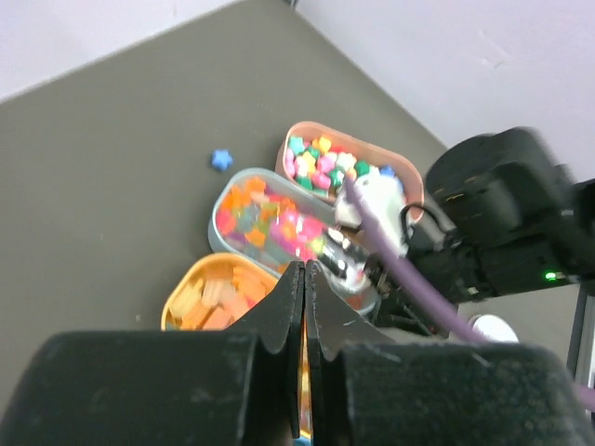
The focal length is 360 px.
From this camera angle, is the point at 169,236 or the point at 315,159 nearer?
the point at 169,236

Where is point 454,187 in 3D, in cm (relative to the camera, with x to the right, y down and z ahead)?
(9.6, -2.3, 22.8)

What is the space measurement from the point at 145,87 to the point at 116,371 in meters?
0.454

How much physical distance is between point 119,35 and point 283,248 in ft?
1.023

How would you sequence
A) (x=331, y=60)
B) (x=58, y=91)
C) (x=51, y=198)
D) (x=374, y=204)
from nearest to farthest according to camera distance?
(x=374, y=204), (x=51, y=198), (x=58, y=91), (x=331, y=60)

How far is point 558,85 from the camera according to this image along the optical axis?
50.5cm

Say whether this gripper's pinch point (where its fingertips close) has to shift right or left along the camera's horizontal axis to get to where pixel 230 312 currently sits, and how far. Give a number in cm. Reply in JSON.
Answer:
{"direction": "left", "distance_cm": 6.6}

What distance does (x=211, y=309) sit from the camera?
319 millimetres

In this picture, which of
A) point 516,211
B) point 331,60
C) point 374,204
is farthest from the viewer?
point 331,60

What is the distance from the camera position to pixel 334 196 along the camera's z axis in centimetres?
43.9

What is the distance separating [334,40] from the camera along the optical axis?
640 millimetres

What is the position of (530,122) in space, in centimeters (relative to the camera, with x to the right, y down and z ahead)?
(35.1, -15.6, 55.2)

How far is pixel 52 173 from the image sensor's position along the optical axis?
33.8 centimetres

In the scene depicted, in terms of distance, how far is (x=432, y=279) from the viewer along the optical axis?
0.297m

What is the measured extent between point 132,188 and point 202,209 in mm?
71

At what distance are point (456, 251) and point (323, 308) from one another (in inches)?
8.63

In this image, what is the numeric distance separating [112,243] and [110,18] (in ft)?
0.820

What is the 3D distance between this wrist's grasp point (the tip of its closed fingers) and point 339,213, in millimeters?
152

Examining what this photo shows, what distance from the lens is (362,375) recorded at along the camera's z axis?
3.1cm

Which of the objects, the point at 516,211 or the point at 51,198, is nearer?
the point at 516,211

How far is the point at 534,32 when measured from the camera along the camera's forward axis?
1.582 feet

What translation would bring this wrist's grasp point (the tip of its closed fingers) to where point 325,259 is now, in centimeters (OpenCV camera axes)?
(2.0, 1.3, 17.9)

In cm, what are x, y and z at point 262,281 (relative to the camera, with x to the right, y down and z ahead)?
(-3.7, 5.4, 34.2)

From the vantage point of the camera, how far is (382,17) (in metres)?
0.575

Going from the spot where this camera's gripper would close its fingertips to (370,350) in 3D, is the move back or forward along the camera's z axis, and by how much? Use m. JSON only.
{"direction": "back", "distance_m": 0.116}

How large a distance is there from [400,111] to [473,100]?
0.117 m

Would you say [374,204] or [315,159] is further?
[315,159]
